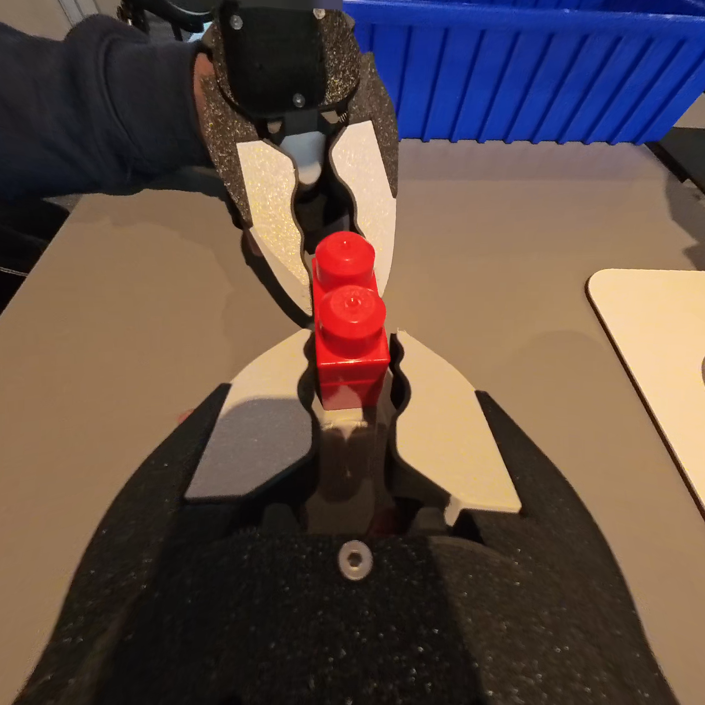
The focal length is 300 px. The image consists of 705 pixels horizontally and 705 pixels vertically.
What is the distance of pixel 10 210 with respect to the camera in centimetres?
25.0

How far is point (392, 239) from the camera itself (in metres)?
0.166

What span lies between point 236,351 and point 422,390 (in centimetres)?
13.5

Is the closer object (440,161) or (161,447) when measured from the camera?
(161,447)

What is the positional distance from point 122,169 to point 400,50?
25.8 centimetres

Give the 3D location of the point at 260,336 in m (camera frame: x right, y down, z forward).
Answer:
(-0.060, -0.010, 0.194)

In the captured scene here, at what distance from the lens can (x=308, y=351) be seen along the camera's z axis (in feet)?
0.380

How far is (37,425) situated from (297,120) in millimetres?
214

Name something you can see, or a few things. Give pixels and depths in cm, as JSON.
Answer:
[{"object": "dark sleeve", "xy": [95, 114], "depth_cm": 20.7}, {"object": "red block", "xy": [351, 343], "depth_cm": 11.4}, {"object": "blue ribbed bin", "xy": [534, 76], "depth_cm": 28.4}]

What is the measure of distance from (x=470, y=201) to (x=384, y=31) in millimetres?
156

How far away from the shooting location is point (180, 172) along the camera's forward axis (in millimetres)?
277

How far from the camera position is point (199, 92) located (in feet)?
0.615

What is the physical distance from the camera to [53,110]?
20.6 centimetres

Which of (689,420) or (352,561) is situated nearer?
(352,561)

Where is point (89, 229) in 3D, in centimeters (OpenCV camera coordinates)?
(-20.8, -9.7, 23.3)

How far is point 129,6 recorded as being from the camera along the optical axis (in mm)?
342

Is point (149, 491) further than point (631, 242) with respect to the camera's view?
No

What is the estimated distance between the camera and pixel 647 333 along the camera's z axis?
0.208m
